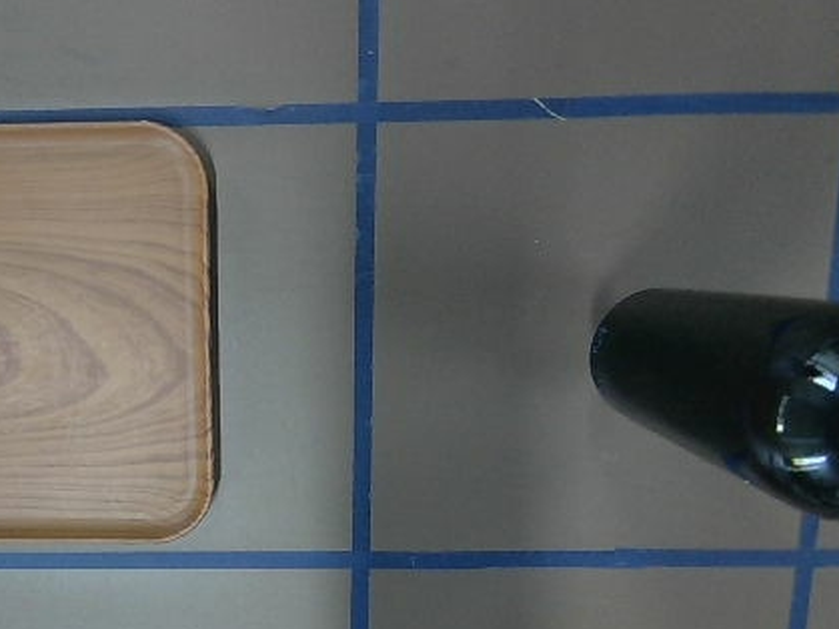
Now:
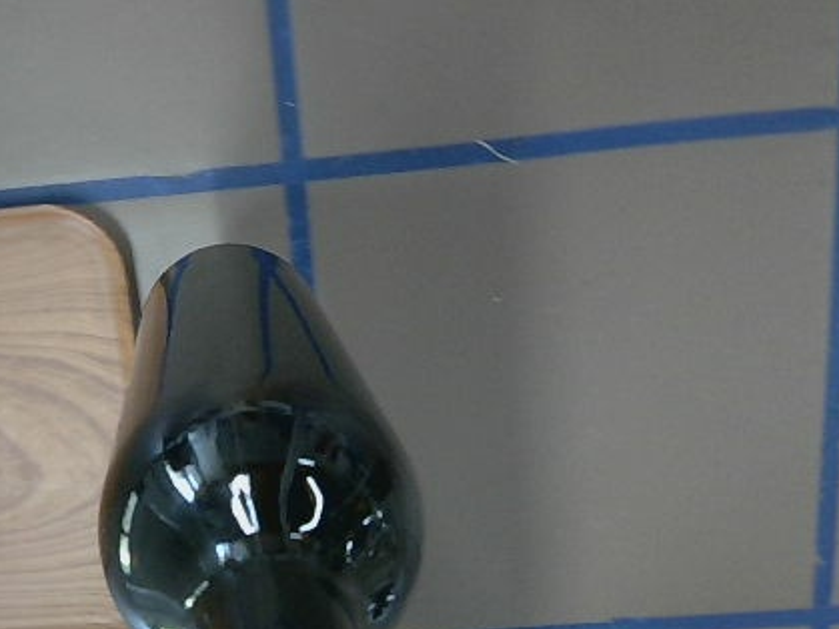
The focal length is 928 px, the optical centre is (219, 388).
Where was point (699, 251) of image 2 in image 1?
[719, 215]
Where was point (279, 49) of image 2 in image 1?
[364, 2]
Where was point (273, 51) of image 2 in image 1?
[358, 3]
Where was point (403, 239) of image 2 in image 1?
[458, 182]
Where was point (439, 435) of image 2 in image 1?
[475, 367]
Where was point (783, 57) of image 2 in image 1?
[802, 48]
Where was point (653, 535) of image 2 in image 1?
[661, 476]
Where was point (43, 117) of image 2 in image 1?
[147, 44]
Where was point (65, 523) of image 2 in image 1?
[124, 423]
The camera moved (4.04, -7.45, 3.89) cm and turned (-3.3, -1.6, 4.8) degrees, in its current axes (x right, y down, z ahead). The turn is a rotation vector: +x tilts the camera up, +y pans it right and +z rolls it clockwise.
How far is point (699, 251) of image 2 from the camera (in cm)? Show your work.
Same point in image 1: (719, 215)
Lens distortion: small
Without the rotation = (719, 215) rotated by (3.3, 1.6, -4.8) degrees = (741, 112)
Shift in y = 112 − 251 = -139 px
Pixels from centre = 112 − 388 = -276 px
Depth = (focal length × move down − pixels from centre × move ahead) ÷ shift = (928 × (-7.45) − (-276) × 3.89) ÷ (-139) = (-6913.6 − (-1073.64)) ÷ (-139) = -5839.96 ÷ (-139) = 42.0 cm
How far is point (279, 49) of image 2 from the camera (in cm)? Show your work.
Same point in image 1: (364, 2)
Lens distortion: small
Without the rotation = (364, 2) rotated by (3.3, 1.6, -4.8) degrees = (359, -76)
Shift in y = -76 − 49 = -125 px
Pixels from centre = -76 − 388 = -464 px
Depth = (focal length × move down − pixels from centre × move ahead) ÷ shift = (928 × (-7.45) − (-464) × 3.89) ÷ (-125) = (-6913.6 − (-1804.96)) ÷ (-125) = -5108.64 ÷ (-125) = 40.9 cm
